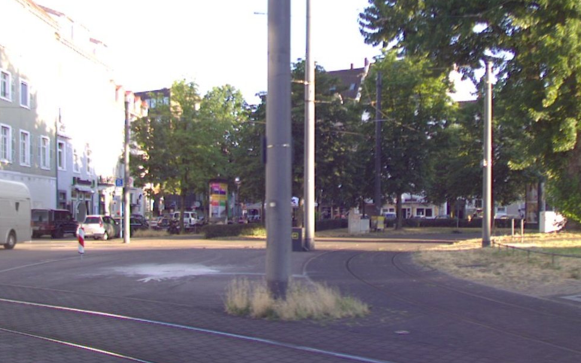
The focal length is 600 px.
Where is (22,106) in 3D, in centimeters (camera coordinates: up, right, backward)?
(553, -2051, -4629)

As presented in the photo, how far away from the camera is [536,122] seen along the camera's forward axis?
1036 inches

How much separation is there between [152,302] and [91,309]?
3.73 ft

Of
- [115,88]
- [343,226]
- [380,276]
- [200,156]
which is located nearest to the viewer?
[380,276]

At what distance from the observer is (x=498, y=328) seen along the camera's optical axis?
858cm

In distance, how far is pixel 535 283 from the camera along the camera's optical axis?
12930mm

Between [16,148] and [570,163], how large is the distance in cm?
3759

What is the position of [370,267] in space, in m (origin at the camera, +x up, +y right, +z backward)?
(-2.60, 2.49, -18.32)

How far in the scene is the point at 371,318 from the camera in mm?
9323

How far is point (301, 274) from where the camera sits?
15941mm

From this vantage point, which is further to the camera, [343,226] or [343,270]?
[343,226]

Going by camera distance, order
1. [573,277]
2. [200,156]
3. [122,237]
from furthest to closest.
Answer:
[200,156]
[122,237]
[573,277]

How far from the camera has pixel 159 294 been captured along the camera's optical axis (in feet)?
38.8

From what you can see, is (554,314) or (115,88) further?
(115,88)

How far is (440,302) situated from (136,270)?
844cm

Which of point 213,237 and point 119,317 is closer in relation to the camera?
point 119,317

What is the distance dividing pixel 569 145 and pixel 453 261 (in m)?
12.0

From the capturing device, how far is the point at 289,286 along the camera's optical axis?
13451 millimetres

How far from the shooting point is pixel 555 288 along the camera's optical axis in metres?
12.0

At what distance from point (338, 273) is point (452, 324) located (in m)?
7.58

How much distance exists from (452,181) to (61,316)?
42691 mm

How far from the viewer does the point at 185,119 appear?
44747 millimetres

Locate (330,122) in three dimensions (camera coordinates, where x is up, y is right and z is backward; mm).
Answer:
(3613, 2607, -38589)
